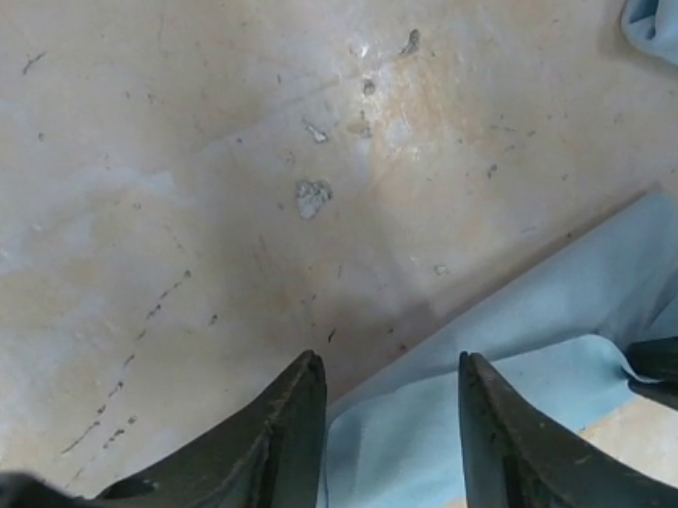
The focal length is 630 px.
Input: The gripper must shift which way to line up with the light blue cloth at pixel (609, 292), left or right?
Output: right
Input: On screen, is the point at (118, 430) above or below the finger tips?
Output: below
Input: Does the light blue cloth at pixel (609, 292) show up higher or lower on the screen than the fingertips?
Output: higher
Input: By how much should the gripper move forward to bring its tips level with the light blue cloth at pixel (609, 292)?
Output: 33 millimetres
